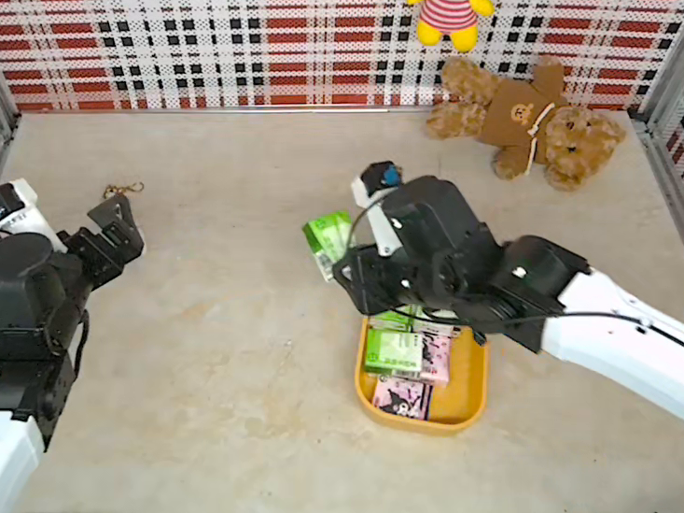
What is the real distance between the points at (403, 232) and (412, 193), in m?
0.035
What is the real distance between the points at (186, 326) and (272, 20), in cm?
51.9
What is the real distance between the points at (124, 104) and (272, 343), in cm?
57.3
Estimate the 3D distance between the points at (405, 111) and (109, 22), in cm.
55.1
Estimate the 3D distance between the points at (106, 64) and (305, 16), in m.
0.367
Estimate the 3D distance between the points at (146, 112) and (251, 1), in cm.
32.2
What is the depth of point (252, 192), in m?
1.120
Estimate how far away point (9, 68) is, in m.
1.210
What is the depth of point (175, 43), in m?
1.186
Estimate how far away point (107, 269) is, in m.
0.710
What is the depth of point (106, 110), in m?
1.281
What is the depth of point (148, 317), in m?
0.981
